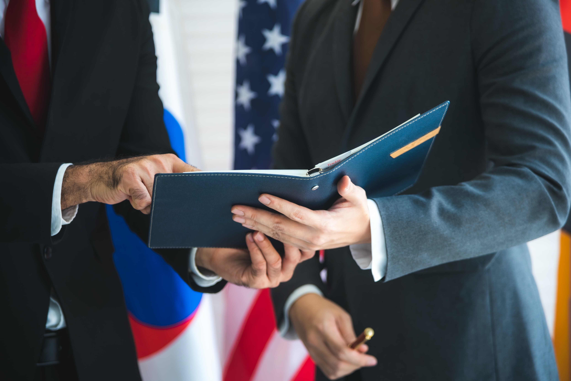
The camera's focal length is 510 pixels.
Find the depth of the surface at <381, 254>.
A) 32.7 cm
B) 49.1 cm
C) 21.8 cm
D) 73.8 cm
D

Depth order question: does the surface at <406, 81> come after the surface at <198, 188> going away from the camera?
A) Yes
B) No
A

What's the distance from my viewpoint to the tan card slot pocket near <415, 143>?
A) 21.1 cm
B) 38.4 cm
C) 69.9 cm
C

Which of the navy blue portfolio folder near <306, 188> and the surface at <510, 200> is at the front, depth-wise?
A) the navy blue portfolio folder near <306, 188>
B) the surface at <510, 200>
A

